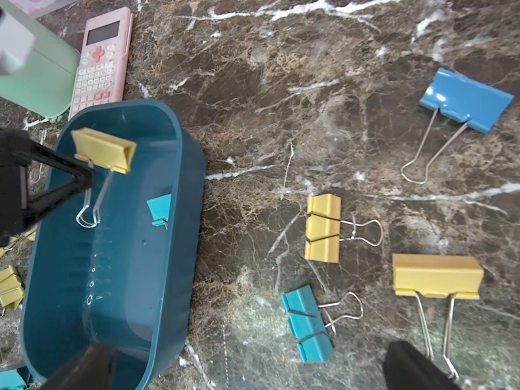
<question>Say the depth of the blue clip at (x=316, y=349). [cm]</question>
<answer>Around 21.5 centimeters</answer>
<question>Distance between end-effector fingertips and the yellow binder clip at (x=427, y=275), in cm?</question>
<answer>Around 16.2 centimeters</answer>
<question>In this wrist-cam shot, is the blue clip at (x=316, y=349) right of the fingers? Reply YES or NO.</question>
<answer>YES</answer>
